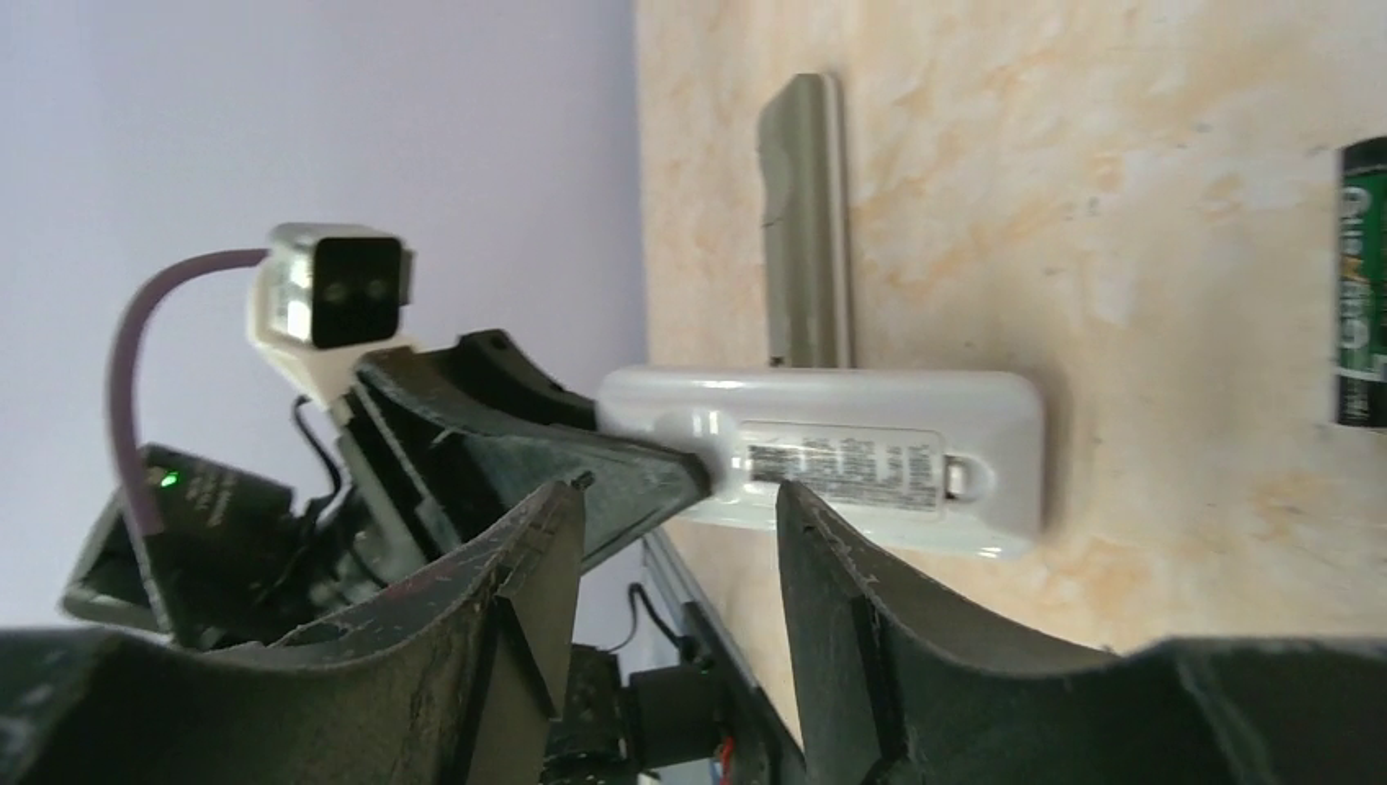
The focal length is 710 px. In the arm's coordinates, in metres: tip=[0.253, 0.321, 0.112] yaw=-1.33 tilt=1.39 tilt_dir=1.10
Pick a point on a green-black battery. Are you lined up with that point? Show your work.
Green-black battery: at (1355, 236)
Going straight down, the gripper lands at: (1032, 470)
Gap right in the picture ≈ 0.059 m
Gap up in the picture ≈ 0.052 m
Picture right, in the arm's axes = (cos(yaw), sin(yaw)) = (cos(-1.33), sin(-1.33)) = (0.238, -0.971)
Picture up, in the arm's axes = (-sin(yaw), cos(yaw)) = (0.971, 0.238)
Move = gap right × picture right + gap up × picture up = 0.059 × (0.238, -0.971) + 0.052 × (0.971, 0.238) = (0.065, -0.045) m
Goal = tip + move = (0.253, 0.321) + (0.065, -0.045) = (0.318, 0.276) m
Length of the move = √(0.065² + (-0.045)²) = 0.079 m
Lined up (within 0.02 m)? 0.079 ≥ 0.02, so no
